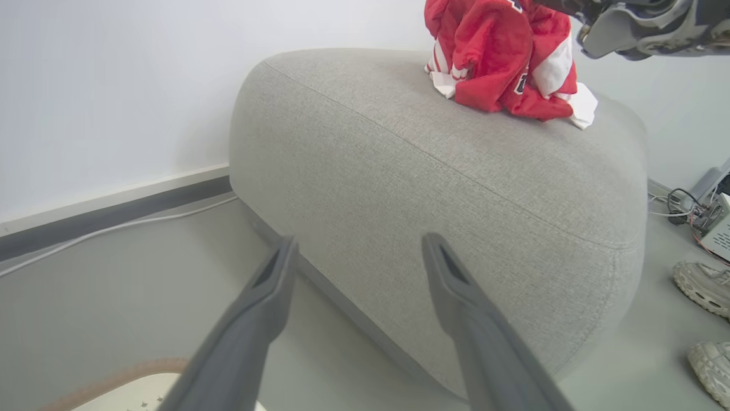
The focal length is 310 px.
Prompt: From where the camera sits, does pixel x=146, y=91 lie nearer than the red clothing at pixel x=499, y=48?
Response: Nope

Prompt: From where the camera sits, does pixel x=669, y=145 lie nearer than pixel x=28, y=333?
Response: Nope

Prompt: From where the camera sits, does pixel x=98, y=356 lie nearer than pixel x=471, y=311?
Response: Nope

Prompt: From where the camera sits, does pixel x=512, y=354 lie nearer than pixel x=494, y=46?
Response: Yep

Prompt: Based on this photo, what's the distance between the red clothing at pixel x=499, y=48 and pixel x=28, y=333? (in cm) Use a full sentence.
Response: Going straight from the red clothing at pixel x=499, y=48 to pixel x=28, y=333 covers 69.0 cm.

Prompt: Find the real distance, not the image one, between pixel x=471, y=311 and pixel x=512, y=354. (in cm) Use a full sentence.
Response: The 3D distance between pixel x=471, y=311 and pixel x=512, y=354 comes to 1.4 cm.

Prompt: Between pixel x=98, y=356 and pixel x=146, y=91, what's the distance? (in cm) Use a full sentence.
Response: Measured in 3D, the distance from pixel x=98, y=356 to pixel x=146, y=91 is 40.7 cm.

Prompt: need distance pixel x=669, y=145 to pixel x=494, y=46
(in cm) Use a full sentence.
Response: Between pixel x=669, y=145 and pixel x=494, y=46, the distance is 138.1 cm.

